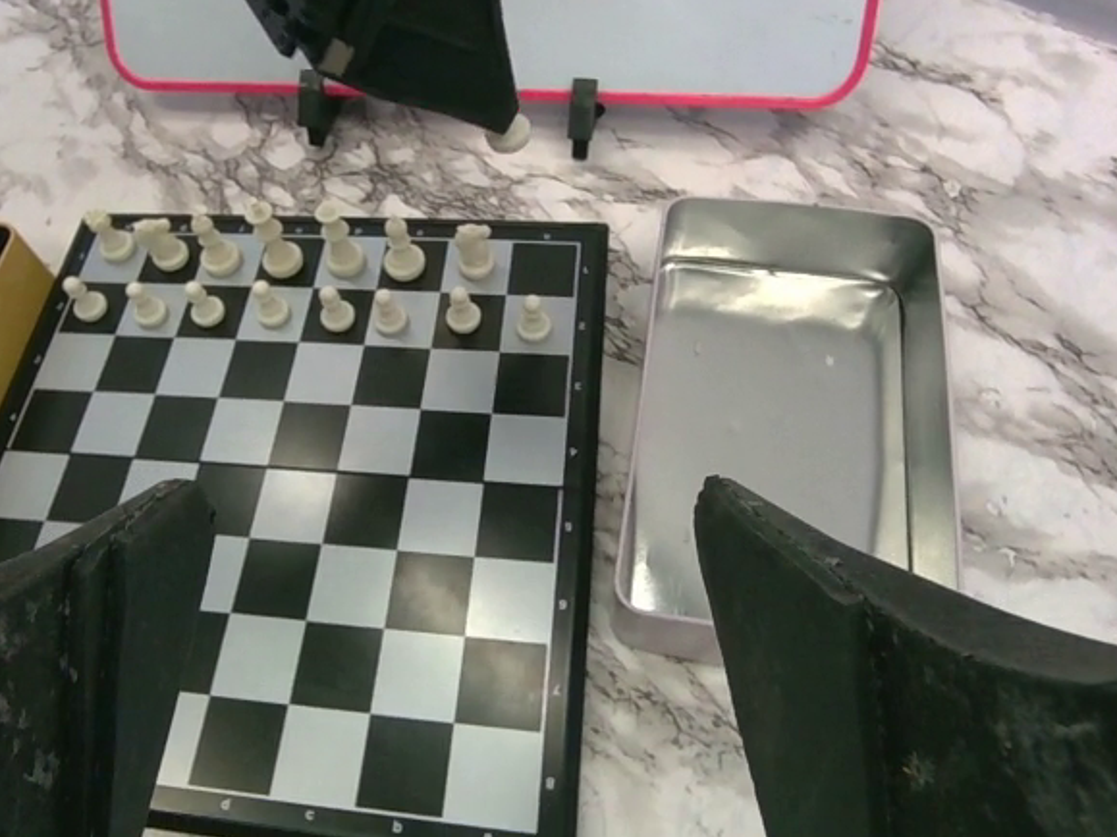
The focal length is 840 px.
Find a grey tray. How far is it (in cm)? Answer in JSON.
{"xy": [795, 405], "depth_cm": 36.8}
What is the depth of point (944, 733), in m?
0.070
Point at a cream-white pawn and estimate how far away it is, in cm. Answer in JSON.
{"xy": [205, 303], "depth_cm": 40.2}
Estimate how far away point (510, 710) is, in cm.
30.5
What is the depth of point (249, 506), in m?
0.356
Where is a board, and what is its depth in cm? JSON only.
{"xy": [386, 452], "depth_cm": 36.2}
